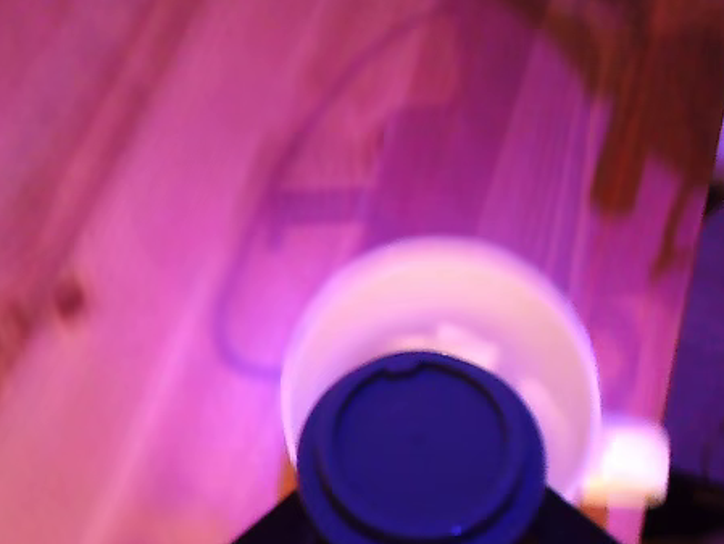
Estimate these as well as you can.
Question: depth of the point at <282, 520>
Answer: 4.1 inches

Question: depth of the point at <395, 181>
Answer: 12.2 inches

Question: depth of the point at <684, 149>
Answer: 12.7 inches

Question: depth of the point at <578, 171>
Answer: 12.4 inches

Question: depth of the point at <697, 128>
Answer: 12.9 inches

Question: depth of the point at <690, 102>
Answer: 13.1 inches

